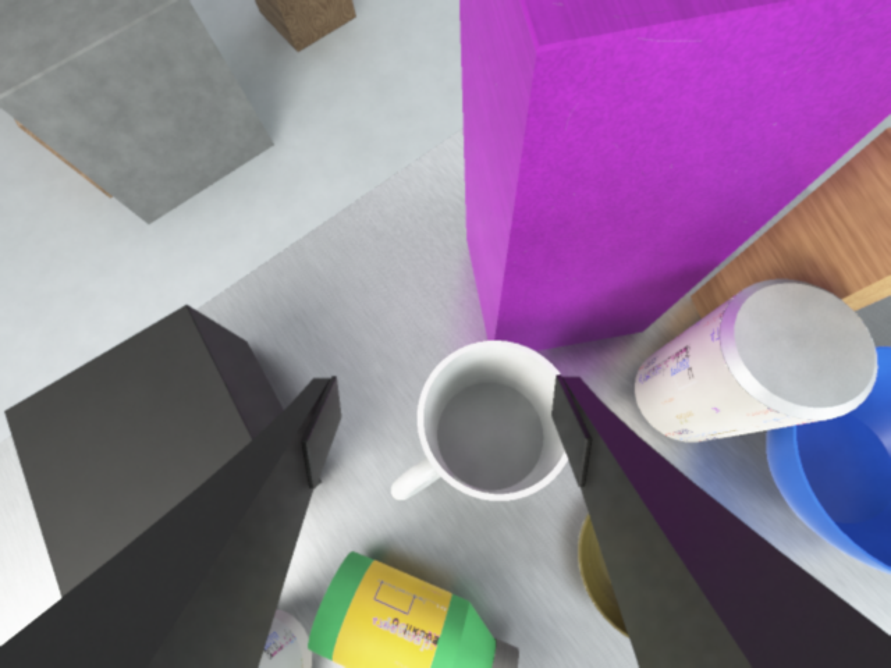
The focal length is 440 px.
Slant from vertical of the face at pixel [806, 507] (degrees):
7°
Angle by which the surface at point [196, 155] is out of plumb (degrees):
0°
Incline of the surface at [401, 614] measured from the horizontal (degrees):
30°
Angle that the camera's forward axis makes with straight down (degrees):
19°
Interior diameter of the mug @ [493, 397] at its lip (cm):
7.4 centimeters
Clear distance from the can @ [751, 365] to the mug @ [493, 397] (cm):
6.5 centimeters
